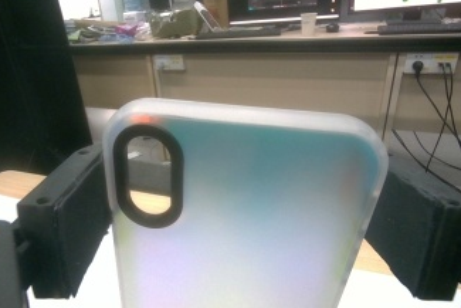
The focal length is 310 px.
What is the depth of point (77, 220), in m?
0.075
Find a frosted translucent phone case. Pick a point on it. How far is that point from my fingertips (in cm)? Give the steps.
Where the fingertips would meet: pixel (227, 156), depth ≈ 11.2 cm
Frosted translucent phone case: pixel (256, 247), depth ≈ 8.5 cm
Ahead = object depth - fingertip depth = 8.5 - 11.2 = -2.7 cm
Right of the fingertips ≈ 0.6 cm
Down from the fingertips ≈ 2.4 cm
Total distance = sqrt(ahead^2 + right^2 + down^2) = sqrt((-2.7)^2 + 0.6^2 + 2.4^2) = 3.7 cm
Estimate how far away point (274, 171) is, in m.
0.075
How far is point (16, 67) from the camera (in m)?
1.360
